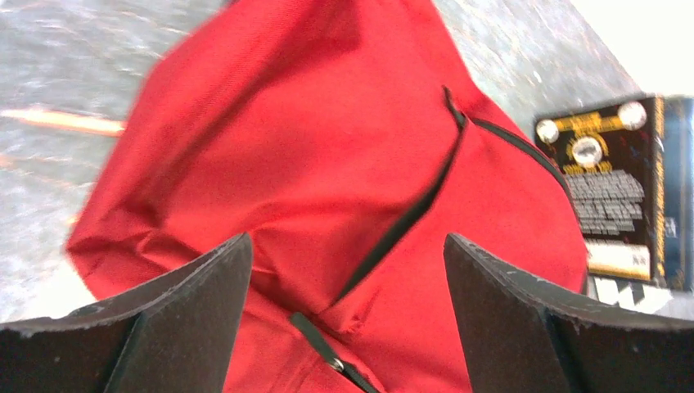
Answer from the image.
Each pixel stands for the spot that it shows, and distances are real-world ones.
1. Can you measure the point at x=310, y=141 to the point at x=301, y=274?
94 millimeters
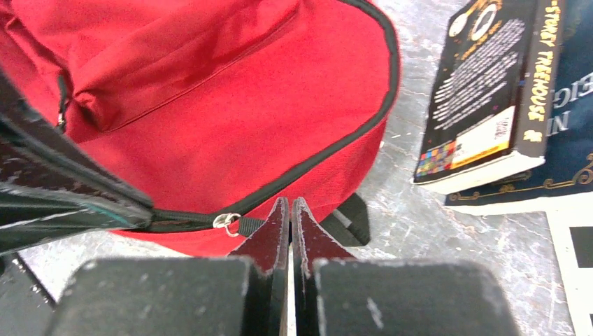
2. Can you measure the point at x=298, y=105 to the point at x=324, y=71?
40 millimeters
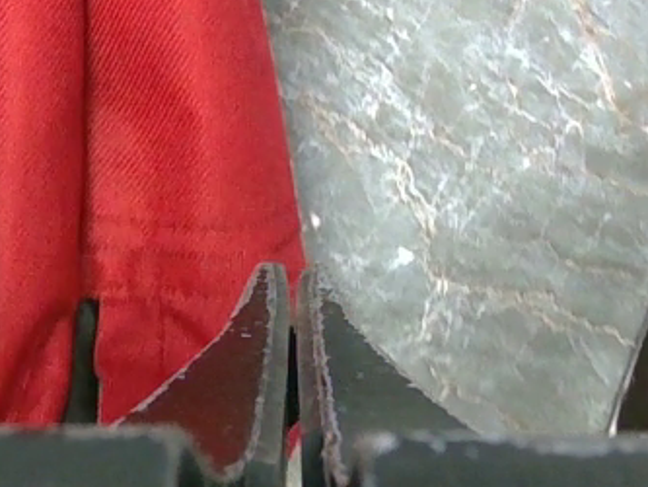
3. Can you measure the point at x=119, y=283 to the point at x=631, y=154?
147 millimeters
